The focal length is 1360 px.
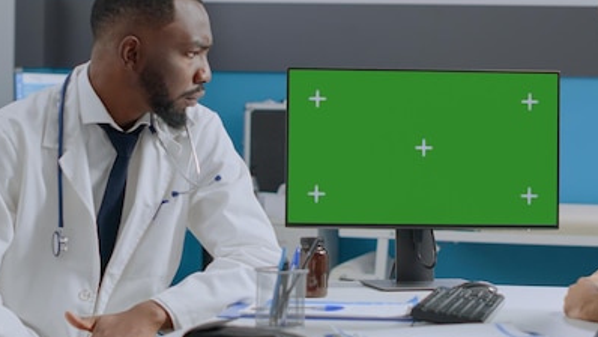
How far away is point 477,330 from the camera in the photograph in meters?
1.94

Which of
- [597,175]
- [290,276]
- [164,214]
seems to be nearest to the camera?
[290,276]

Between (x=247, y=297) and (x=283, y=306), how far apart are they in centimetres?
40

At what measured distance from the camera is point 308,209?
2.72 metres

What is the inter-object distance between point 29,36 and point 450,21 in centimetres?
152

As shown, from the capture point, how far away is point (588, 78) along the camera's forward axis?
15.1ft

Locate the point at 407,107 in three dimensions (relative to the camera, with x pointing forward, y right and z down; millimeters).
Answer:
(2727, 219, -123)

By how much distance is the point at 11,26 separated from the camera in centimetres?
501

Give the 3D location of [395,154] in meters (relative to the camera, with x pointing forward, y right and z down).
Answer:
(2.73, 0.20, -0.03)

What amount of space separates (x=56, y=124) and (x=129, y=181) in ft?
0.55

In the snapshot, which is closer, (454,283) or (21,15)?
(454,283)

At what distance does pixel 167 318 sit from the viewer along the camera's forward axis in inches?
89.8

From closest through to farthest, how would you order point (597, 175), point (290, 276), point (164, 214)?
point (290, 276) < point (164, 214) < point (597, 175)

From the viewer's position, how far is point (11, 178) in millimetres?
2361

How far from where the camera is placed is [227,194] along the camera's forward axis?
2559 mm

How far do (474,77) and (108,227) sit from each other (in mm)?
799

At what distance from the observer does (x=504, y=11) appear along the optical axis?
15.2ft

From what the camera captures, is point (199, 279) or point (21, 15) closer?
point (199, 279)

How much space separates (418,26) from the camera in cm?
472

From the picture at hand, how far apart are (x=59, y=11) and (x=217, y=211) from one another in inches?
103

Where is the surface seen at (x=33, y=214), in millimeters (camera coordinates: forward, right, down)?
(2371, -458, 79)

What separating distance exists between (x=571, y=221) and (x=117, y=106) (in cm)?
188

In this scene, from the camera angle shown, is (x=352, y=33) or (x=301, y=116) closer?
(x=301, y=116)
